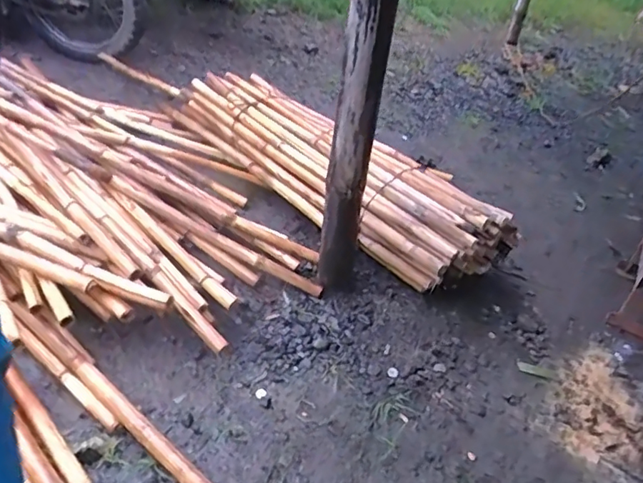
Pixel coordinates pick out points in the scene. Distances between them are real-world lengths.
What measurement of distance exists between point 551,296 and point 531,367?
0.310 metres

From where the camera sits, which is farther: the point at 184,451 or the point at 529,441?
the point at 529,441

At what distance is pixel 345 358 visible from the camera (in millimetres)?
1209

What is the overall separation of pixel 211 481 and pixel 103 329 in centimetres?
44.4

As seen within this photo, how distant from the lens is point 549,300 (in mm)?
1478

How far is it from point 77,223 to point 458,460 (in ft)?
3.201

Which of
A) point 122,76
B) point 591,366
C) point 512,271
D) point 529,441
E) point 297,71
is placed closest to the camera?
point 529,441

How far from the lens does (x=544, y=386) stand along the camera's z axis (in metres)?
1.222

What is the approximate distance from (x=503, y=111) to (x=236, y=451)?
1956mm

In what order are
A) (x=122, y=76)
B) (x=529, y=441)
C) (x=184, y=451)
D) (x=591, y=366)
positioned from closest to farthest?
1. (x=184, y=451)
2. (x=529, y=441)
3. (x=591, y=366)
4. (x=122, y=76)

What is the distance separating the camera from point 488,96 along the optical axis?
8.512 feet

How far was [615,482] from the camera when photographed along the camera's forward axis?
41.31 inches

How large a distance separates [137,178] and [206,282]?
0.400m

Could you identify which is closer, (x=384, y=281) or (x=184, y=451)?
(x=184, y=451)

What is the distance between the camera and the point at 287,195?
1.566 metres

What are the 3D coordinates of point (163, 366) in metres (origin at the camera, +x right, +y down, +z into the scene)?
(-0.347, 0.277, 1.162)

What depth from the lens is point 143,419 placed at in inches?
39.43

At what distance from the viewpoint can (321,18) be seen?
2.758 meters

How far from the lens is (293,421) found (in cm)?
107.0

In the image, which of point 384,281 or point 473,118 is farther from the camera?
point 473,118

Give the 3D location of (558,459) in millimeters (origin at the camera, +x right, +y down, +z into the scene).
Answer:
(485, 446, 1080)

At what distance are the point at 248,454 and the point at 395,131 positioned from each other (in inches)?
63.52

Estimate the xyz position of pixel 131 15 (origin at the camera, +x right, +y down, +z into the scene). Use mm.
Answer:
(-787, -934, 2177)
